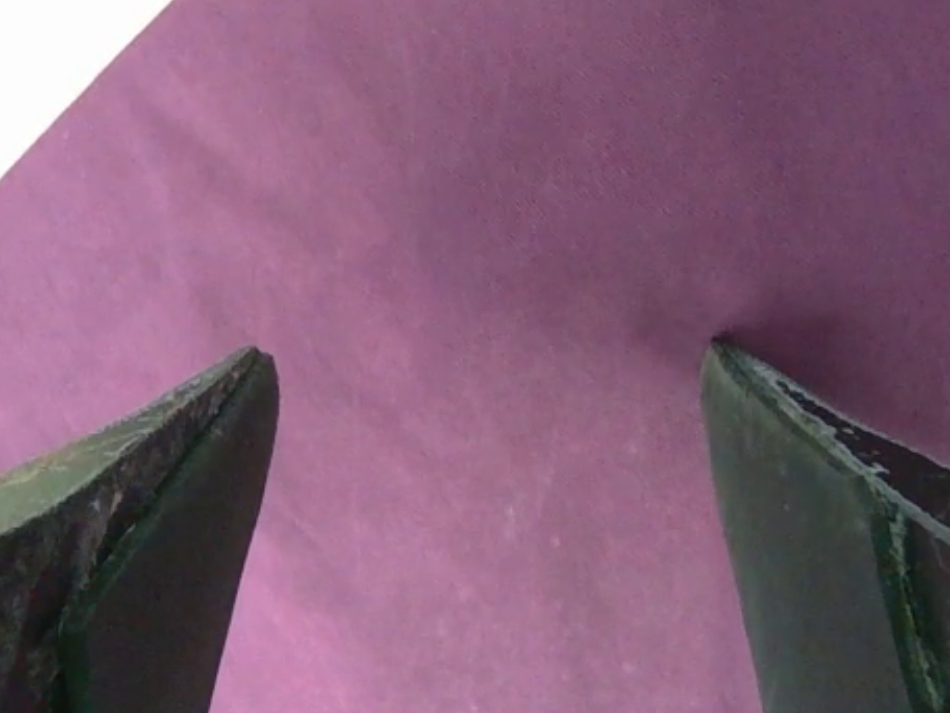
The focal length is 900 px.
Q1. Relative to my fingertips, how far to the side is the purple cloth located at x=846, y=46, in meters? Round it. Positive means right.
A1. 0.05

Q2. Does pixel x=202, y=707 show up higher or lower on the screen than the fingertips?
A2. lower

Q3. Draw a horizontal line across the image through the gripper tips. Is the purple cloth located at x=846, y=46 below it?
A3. no

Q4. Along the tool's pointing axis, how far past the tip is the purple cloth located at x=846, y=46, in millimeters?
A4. 27

